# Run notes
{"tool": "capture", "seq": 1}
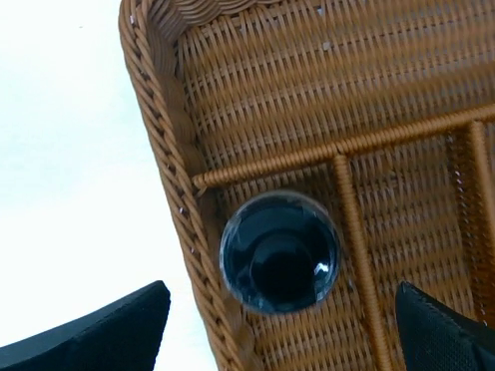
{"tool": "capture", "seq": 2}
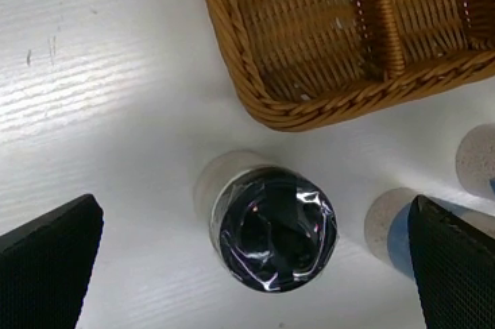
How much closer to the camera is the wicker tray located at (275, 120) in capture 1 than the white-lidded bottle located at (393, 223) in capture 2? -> 8.0 cm.
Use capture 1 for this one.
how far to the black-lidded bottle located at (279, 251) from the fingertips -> Around 2.4 cm.
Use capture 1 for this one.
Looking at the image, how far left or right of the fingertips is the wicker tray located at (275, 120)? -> 0.9 cm left.
